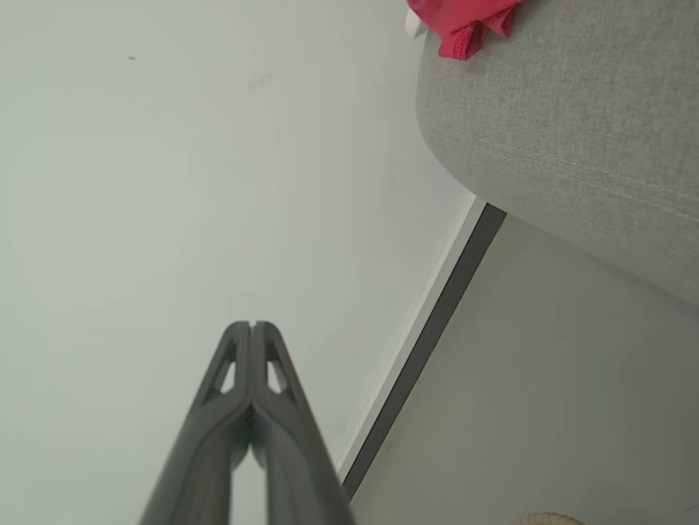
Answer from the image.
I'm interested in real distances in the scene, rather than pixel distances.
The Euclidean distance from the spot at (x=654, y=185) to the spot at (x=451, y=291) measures 592 mm.
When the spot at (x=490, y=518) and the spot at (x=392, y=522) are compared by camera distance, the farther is the spot at (x=392, y=522).
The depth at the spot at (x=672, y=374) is 506 mm.
